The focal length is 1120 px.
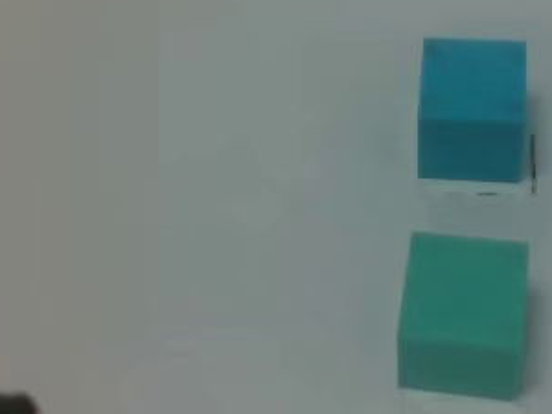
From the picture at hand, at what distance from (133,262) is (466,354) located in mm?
135

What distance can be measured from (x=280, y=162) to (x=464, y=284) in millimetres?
109

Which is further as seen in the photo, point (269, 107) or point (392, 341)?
point (269, 107)

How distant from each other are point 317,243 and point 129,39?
137mm

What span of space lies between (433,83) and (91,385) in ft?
0.535

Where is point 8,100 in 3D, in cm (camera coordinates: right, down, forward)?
(-11.0, -4.5, 48.1)

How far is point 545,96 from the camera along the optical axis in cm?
45.7

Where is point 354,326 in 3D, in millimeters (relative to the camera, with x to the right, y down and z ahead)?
(28, 43, 404)

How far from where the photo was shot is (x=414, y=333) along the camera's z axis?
0.363 meters

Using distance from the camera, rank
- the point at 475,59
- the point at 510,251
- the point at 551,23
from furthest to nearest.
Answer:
the point at 551,23 > the point at 475,59 > the point at 510,251

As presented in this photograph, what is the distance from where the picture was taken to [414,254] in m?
0.377

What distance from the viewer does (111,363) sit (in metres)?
0.404

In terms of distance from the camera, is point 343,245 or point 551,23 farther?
point 551,23

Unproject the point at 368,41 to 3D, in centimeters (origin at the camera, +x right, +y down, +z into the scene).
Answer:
(4.0, -7.2, 48.4)

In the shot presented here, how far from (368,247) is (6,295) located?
0.436ft

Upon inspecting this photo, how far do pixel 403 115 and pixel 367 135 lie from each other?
0.018 meters

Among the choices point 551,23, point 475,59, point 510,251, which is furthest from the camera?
point 551,23

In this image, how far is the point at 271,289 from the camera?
41.6 cm

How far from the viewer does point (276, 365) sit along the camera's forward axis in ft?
1.305

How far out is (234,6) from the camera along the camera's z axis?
1.651ft

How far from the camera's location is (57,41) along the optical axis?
0.500 meters

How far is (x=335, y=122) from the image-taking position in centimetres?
45.9

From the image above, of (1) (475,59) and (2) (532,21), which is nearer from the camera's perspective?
(1) (475,59)
